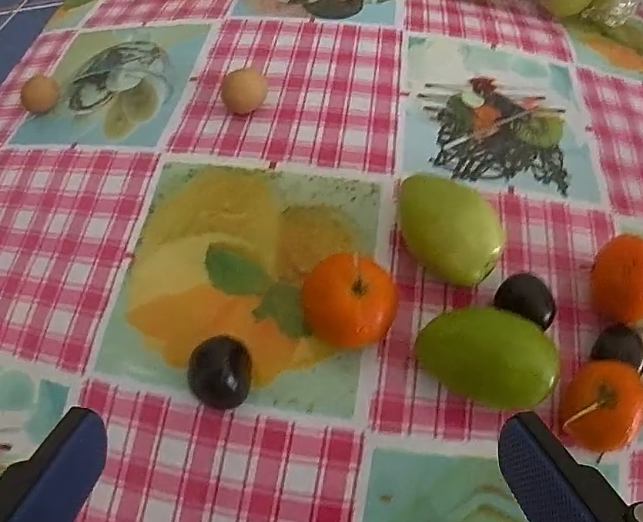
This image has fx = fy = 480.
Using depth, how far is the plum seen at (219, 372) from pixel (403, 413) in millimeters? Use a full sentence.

Pixel (403, 413) lies at a distance from the plum seen at (219, 372) of about 74 mm.

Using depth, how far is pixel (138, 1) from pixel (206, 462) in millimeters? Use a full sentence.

Pixel (206, 462) lies at a distance from pixel (138, 1) of about 344 mm.

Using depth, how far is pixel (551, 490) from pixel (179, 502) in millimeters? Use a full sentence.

Pixel (179, 502) lies at a distance from pixel (551, 490) of about 141 mm.

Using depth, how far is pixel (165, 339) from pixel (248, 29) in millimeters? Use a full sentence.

Pixel (248, 29) lies at a distance from pixel (165, 339) of about 216 mm.

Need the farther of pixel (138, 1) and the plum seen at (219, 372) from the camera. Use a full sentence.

Of the pair pixel (138, 1) and the plum seen at (219, 372), the one farther out is pixel (138, 1).

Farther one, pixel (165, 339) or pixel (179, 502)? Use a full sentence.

Of the two, pixel (165, 339) and pixel (179, 502), the farther is pixel (165, 339).

